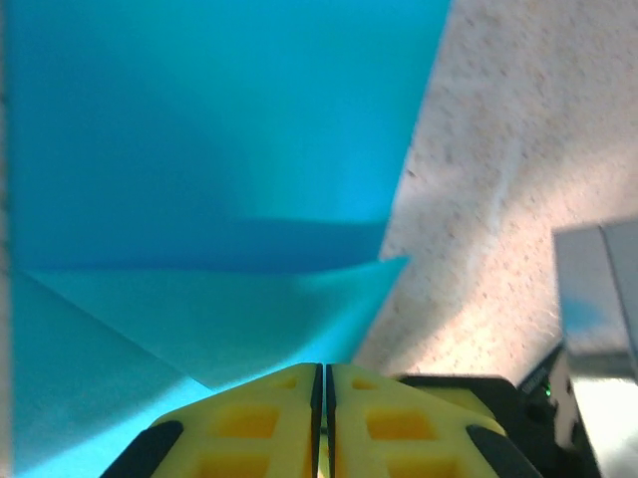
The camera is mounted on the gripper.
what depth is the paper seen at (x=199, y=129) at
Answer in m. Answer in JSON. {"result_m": 0.074}
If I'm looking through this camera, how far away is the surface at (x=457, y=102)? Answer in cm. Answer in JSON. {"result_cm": 12.7}
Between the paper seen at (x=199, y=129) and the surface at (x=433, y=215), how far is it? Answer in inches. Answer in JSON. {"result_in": 3.8}
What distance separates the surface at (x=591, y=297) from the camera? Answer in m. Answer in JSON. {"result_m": 0.070}
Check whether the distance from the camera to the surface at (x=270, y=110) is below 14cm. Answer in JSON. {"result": true}
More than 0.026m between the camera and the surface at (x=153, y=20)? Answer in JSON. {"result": true}
